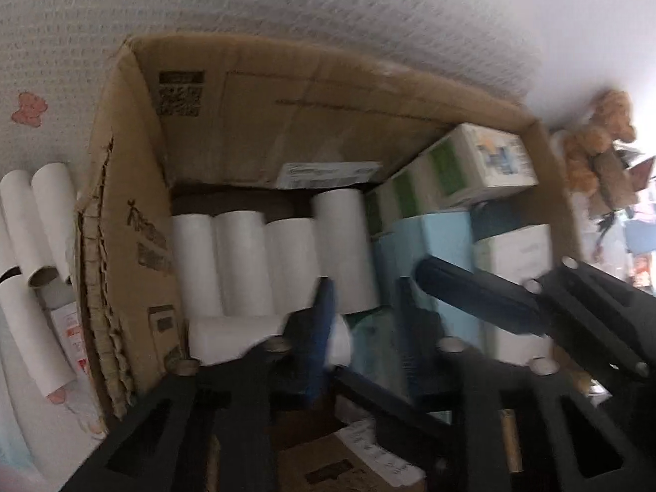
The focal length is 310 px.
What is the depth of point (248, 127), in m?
0.16
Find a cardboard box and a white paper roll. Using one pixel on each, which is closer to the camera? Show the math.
Cardboard box: at (190, 107), depth ≈ 13.1 cm
White paper roll: at (345, 255), depth ≈ 23.7 cm
Depths: 13.1 < 23.7
Closer to the camera: cardboard box
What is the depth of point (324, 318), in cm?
9.8
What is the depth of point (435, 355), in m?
0.08
